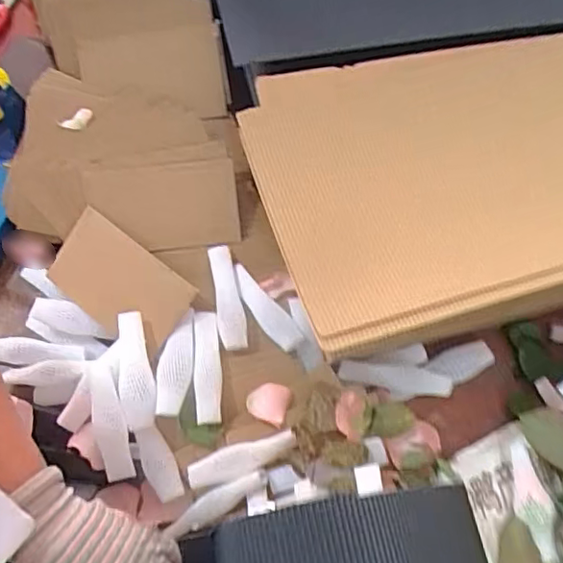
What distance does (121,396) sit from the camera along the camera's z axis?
499 mm

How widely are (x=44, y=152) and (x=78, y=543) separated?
357mm

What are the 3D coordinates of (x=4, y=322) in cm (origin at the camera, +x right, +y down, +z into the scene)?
(-27.7, 4.1, 58.7)

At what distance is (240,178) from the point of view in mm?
589

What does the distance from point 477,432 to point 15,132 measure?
0.525 metres

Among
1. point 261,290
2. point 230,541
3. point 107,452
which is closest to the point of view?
point 230,541

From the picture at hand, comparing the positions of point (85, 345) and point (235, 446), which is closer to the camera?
point (235, 446)

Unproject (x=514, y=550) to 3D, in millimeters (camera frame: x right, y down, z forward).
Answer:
(190, 220, 479)

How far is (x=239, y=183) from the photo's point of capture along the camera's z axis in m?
0.587

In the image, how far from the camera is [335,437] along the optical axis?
48.6 cm

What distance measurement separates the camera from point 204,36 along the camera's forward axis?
1.905ft

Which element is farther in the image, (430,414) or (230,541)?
(430,414)

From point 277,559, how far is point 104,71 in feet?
1.554

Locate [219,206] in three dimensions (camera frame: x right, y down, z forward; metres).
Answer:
(-0.059, -0.071, 0.558)

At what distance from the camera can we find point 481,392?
0.547 m

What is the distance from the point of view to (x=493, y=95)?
578 millimetres

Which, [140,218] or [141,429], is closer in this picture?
[141,429]

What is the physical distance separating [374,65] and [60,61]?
12.50 inches

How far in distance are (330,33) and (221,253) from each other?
1.324 feet

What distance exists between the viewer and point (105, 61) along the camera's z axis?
58.5 centimetres

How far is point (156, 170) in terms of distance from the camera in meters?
0.556

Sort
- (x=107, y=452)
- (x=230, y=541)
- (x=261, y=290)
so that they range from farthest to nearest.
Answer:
1. (x=261, y=290)
2. (x=107, y=452)
3. (x=230, y=541)

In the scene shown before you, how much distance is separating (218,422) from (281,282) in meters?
0.137
